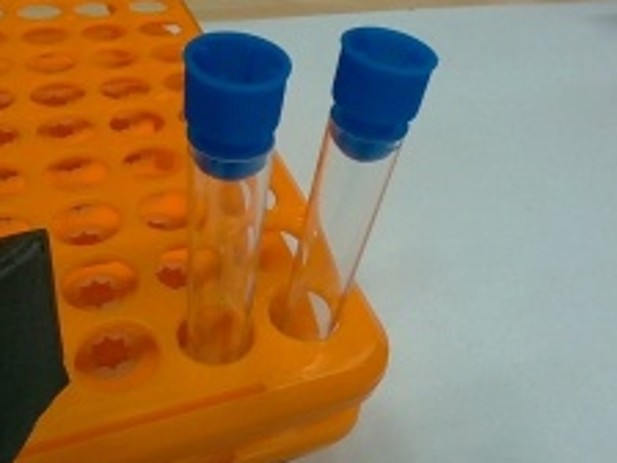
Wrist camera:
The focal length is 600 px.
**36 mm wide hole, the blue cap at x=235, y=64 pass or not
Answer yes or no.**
yes

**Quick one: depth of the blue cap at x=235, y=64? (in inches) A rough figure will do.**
4 in

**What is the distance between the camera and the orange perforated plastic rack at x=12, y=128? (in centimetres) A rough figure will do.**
19 cm

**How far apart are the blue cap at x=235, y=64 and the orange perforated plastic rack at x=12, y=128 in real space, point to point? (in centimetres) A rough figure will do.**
13 cm

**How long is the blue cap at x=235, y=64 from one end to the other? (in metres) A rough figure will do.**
0.02 m

